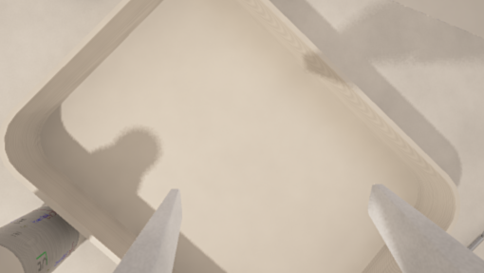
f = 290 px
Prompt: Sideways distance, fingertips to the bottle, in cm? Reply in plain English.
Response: Estimate: 13.7 centimeters to the left.

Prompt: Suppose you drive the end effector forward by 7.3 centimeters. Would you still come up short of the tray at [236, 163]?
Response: yes

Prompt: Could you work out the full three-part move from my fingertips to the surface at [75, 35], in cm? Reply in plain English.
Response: To get to the surface at [75, 35]: 15.0 centimeters to the left, 4.3 centimeters up and 16.9 centimeters forward.

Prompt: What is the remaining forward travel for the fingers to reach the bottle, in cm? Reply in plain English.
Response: 3.1 centimeters in the pointing direction.

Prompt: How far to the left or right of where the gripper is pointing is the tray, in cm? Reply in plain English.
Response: 1.2 centimeters to the left or so.

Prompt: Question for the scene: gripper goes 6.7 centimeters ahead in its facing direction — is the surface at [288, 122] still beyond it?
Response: yes

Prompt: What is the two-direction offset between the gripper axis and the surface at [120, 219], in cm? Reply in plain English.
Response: Adjust 11.3 centimeters to the left and 10.2 centimeters down.

